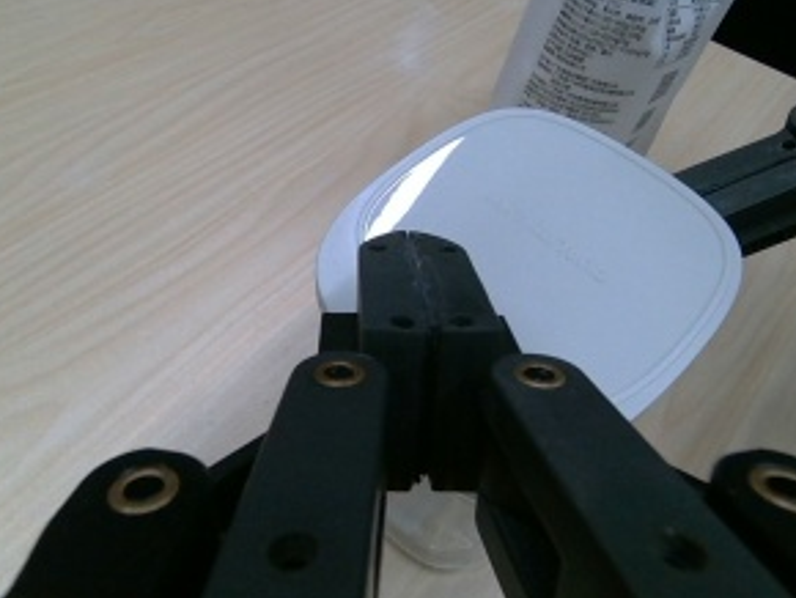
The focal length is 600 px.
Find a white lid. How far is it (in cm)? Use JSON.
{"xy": [605, 250], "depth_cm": 12.6}
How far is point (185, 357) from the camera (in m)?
0.236
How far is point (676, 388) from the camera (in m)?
0.255
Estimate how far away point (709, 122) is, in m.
0.388
